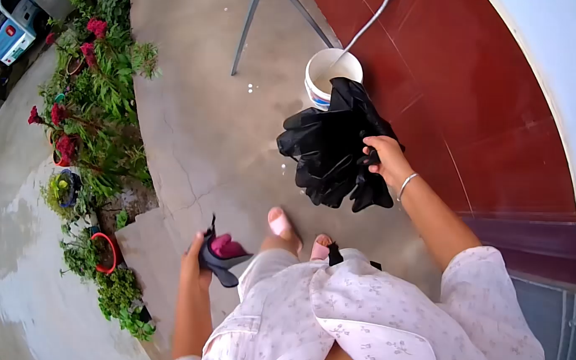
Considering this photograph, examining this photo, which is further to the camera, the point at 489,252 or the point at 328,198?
the point at 328,198

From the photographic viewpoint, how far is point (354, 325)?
0.200 m

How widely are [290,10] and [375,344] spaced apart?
1.804m

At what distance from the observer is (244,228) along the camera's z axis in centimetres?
135.9

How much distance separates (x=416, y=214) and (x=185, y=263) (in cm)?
45.6

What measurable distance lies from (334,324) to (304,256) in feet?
3.524

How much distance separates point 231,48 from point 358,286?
1.586 meters

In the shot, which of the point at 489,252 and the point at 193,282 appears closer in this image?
the point at 489,252

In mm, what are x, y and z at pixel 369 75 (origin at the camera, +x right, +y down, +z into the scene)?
(440, -578, 1295)

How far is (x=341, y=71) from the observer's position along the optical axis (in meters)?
1.207

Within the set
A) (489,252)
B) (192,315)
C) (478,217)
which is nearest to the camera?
(489,252)

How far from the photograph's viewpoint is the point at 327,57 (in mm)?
1204

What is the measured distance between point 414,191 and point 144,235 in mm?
1644

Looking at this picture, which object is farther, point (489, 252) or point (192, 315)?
point (192, 315)

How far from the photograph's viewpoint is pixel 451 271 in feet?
1.049

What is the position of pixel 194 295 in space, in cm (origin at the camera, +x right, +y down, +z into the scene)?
(-18.4, 22.2, 44.1)

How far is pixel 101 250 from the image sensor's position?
1.610 meters

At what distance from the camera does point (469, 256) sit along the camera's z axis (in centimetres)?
30.9

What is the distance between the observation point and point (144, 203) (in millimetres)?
2169

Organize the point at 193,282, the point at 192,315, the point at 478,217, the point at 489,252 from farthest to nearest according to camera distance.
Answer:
1. the point at 478,217
2. the point at 193,282
3. the point at 192,315
4. the point at 489,252

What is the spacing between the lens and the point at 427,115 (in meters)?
0.935

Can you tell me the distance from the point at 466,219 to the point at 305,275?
84.0cm

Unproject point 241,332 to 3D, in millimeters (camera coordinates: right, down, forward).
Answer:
(-53, 159, 234)
